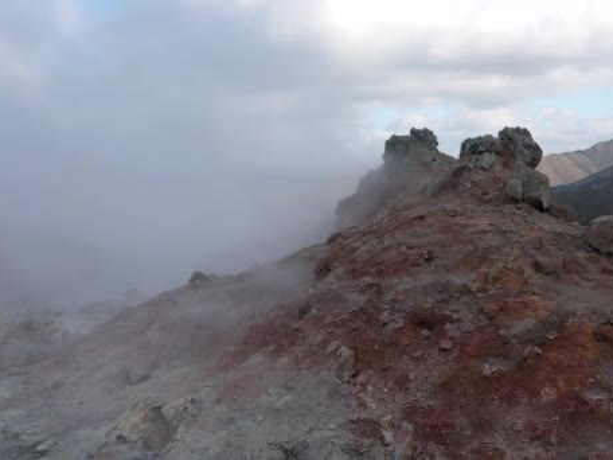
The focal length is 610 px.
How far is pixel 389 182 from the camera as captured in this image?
39818mm

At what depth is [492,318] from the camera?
51.3 feet

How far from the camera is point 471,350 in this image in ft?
48.7

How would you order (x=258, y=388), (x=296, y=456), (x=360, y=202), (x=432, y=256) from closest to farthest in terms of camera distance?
(x=296, y=456) < (x=258, y=388) < (x=432, y=256) < (x=360, y=202)

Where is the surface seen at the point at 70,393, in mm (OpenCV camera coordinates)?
(-7978, 5540, 21289)

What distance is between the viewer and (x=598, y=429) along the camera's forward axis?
1184 centimetres

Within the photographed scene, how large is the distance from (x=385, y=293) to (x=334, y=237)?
30.9ft

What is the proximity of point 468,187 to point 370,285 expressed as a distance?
28.3 ft

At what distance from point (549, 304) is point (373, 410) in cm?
541

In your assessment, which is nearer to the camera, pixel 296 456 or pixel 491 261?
pixel 296 456

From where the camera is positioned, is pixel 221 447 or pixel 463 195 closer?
pixel 221 447

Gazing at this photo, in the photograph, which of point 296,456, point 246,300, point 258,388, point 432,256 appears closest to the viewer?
point 296,456

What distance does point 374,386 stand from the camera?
14.9 metres

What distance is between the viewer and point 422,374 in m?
14.8

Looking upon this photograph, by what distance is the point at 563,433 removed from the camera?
1194cm

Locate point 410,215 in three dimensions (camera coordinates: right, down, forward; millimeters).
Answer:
(4072, -549, 23759)

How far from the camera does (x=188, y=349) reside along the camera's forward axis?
73.9 feet

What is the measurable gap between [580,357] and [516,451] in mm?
2990

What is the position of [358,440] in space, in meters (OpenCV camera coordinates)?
(1.14, 4.61, 13.39)

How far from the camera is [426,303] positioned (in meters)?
17.1

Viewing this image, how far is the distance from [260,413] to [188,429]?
181cm

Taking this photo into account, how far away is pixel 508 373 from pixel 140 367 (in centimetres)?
1353

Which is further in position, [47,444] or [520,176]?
[520,176]
